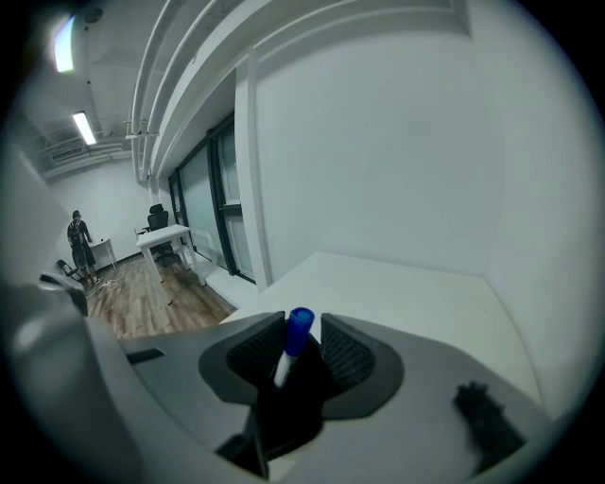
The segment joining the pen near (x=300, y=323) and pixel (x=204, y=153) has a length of 197.1 cm.
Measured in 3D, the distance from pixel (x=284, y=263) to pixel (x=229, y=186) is 104.1 cm.
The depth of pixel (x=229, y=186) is 123.6 cm.
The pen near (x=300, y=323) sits 9.9 cm from the camera.
